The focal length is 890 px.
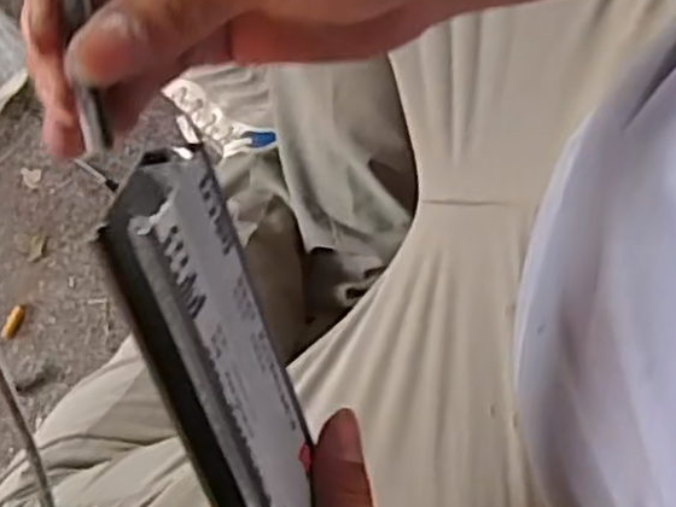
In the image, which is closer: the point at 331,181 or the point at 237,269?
the point at 237,269

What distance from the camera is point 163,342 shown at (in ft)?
0.842

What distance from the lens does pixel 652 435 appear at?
300mm

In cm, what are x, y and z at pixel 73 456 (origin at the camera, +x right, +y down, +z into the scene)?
(-16.5, 12.6, 53.9)

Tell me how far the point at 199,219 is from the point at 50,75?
62 mm

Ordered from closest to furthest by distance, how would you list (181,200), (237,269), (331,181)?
(181,200)
(237,269)
(331,181)

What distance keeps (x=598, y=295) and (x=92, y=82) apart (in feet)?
0.632

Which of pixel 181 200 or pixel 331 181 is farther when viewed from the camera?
pixel 331 181

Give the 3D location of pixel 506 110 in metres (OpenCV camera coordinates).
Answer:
(0.089, -0.078, 0.499)

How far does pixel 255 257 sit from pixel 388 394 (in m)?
0.220

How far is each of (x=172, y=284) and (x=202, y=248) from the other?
22mm

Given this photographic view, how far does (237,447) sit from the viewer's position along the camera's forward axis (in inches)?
11.06

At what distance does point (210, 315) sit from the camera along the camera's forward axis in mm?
267

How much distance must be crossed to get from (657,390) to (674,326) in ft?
0.069

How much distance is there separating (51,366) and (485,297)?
0.432 metres

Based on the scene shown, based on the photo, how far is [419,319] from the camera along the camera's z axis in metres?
0.479

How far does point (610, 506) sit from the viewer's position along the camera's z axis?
1.084 feet

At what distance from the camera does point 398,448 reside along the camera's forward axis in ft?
1.518

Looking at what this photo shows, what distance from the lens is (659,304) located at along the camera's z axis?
12.01 inches

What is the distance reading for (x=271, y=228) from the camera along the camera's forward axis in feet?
2.251

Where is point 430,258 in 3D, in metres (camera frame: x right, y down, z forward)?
(0.048, 0.003, 0.488)

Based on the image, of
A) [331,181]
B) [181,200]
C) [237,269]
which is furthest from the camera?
[331,181]
